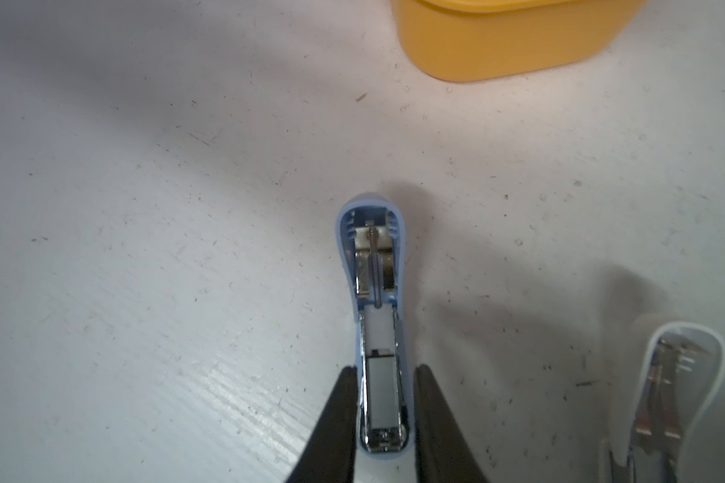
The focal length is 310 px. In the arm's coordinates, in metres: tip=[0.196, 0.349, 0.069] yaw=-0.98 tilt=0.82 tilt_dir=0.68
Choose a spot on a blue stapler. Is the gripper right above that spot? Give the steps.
Blue stapler: at (371, 230)
Spot straight below the gripper: (392, 363)
Gap right in the picture ≈ -0.006 m
Gap up in the picture ≈ 0.049 m
Picture right, in the arm's axes = (cos(yaw), sin(yaw)) = (cos(-0.98), sin(-0.98)) = (0.557, -0.830)
Picture up, in the arm's axes = (-sin(yaw), cos(yaw)) = (0.830, 0.557)
Move = gap right · picture right + gap up · picture up = -0.006 · (0.557, -0.830) + 0.049 · (0.830, 0.557) = (0.037, 0.032) m
Goal = tip + move = (0.196, 0.349) + (0.037, 0.032) = (0.233, 0.381) m
Length of the move = √(0.037² + 0.032²) = 0.049 m
Lined up (within 0.02 m)? 0.049 ≥ 0.02, so no
